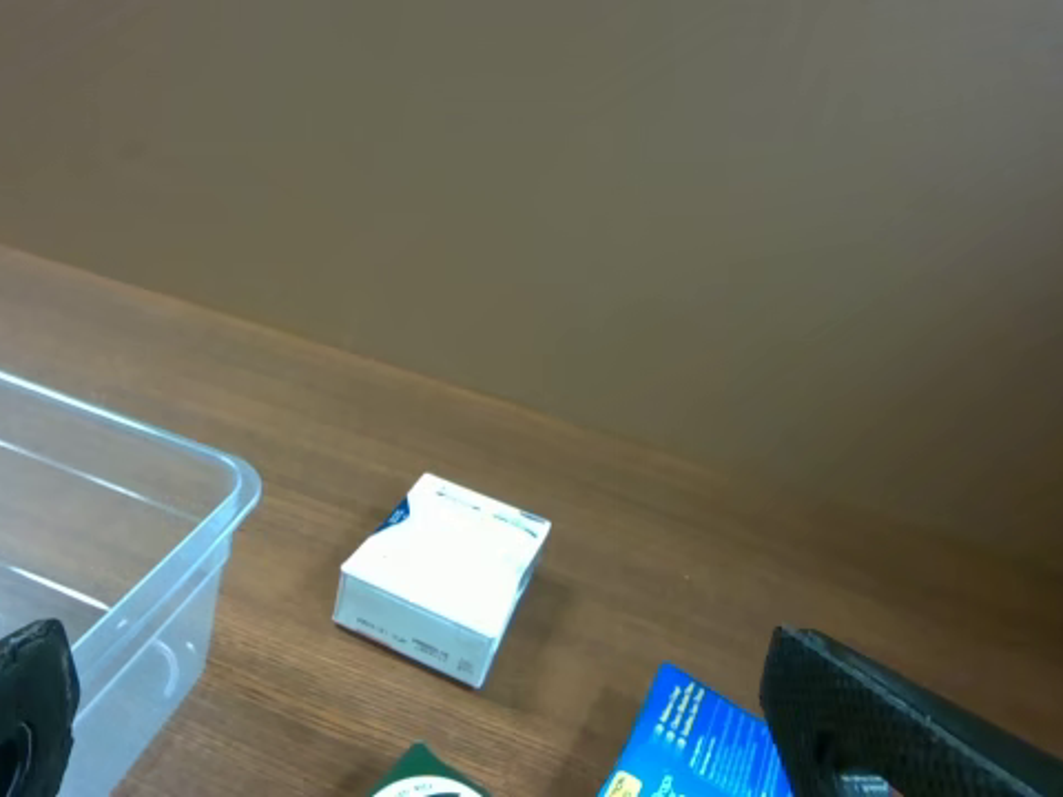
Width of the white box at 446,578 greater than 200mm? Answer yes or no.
no
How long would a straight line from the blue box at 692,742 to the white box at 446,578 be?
About 125mm.
